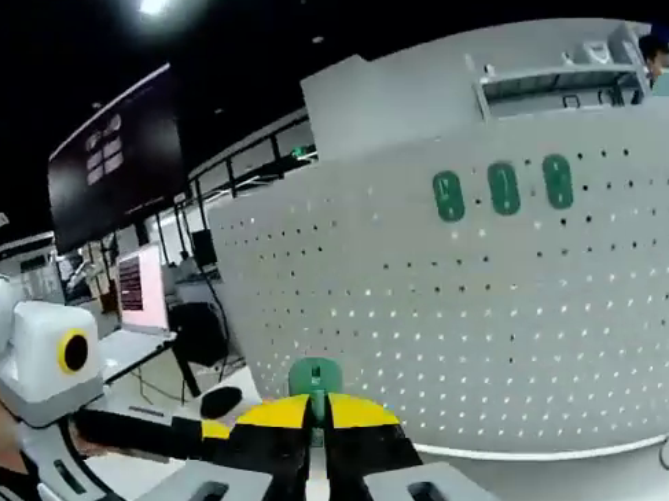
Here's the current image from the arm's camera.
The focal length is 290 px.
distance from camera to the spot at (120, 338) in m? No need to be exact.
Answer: 0.7 m
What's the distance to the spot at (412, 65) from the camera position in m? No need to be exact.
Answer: 2.3 m
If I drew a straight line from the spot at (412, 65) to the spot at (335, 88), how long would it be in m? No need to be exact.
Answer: 0.9 m
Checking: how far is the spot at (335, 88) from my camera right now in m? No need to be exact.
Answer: 2.8 m
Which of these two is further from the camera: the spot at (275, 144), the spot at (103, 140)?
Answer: the spot at (275, 144)
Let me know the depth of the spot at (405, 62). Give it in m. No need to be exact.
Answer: 2.4 m
